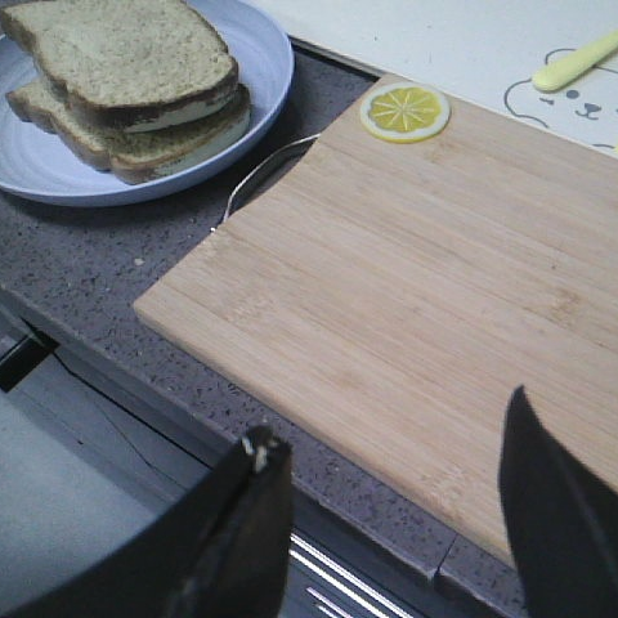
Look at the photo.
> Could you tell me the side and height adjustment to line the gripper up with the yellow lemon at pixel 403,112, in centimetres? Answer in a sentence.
I'd say 1.1 centimeters right and 3.7 centimeters up.
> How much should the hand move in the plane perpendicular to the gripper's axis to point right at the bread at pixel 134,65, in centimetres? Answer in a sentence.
Shift it 15.2 centimeters left and 6.5 centimeters up.
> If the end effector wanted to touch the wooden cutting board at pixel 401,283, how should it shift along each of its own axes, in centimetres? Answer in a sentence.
Shift 0.7 centimeters right, 4.1 centimeters down and 21.6 centimeters forward.
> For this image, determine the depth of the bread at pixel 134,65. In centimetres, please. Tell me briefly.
38.4 centimeters from the camera.
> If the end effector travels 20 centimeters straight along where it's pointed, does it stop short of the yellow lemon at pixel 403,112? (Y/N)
Y
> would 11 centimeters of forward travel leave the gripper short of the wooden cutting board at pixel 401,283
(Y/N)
Y
